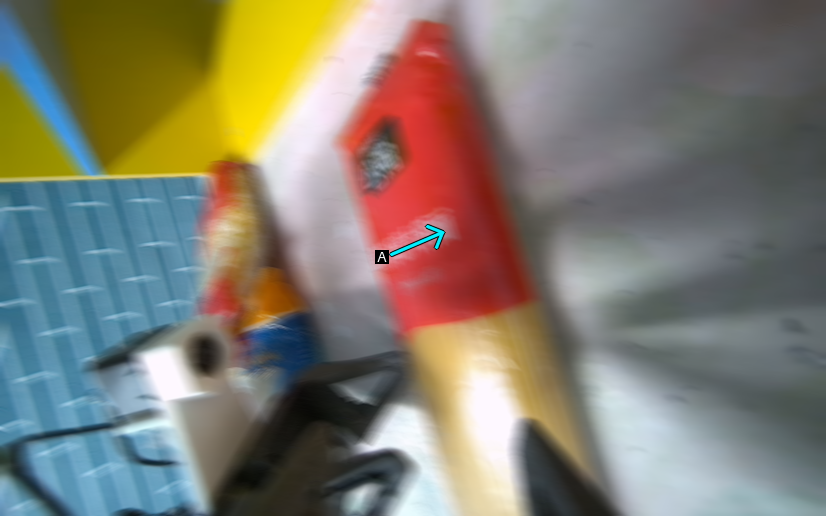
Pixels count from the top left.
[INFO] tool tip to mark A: 6.8 centimetres.
